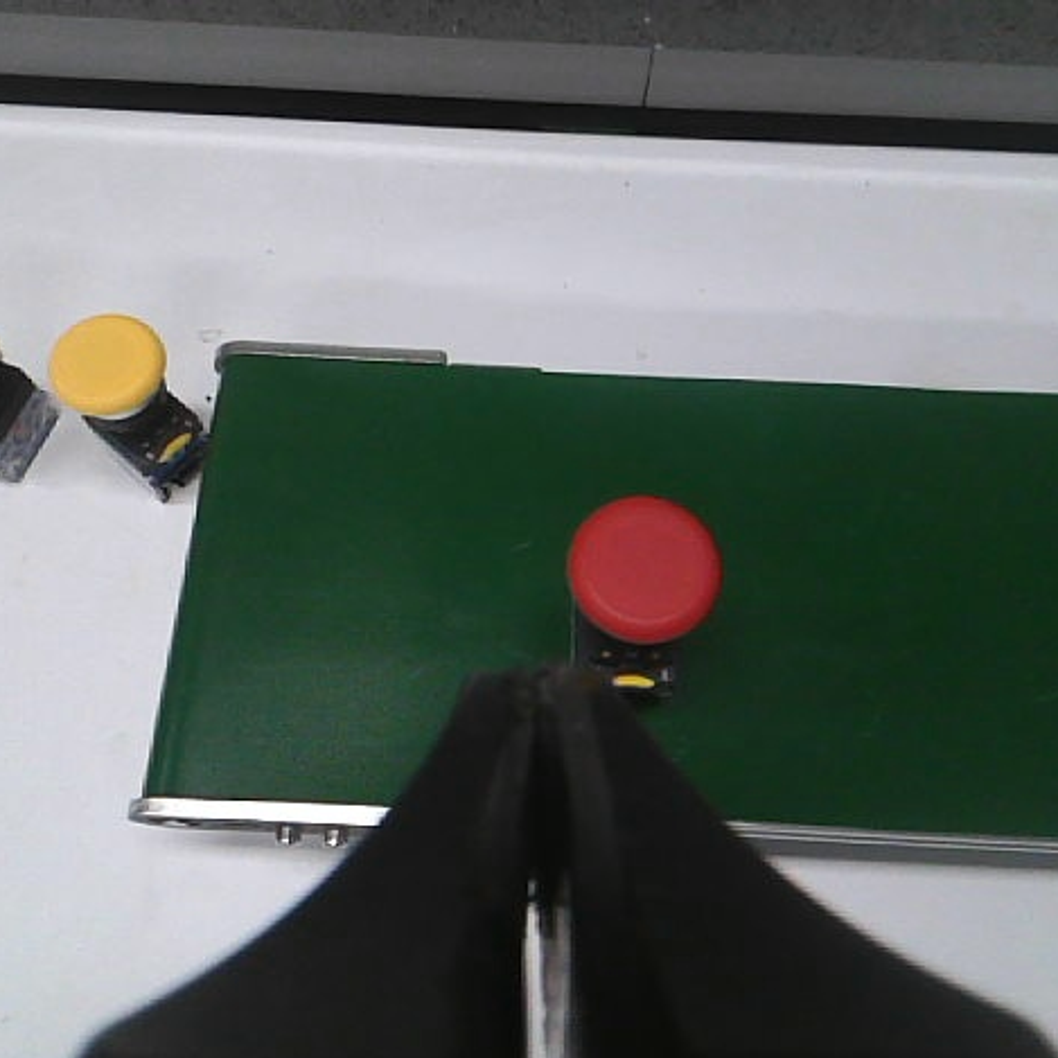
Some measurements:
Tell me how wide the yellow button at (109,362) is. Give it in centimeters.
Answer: Roughly 3.6 centimeters.
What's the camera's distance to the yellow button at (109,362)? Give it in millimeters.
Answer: About 370 millimeters.
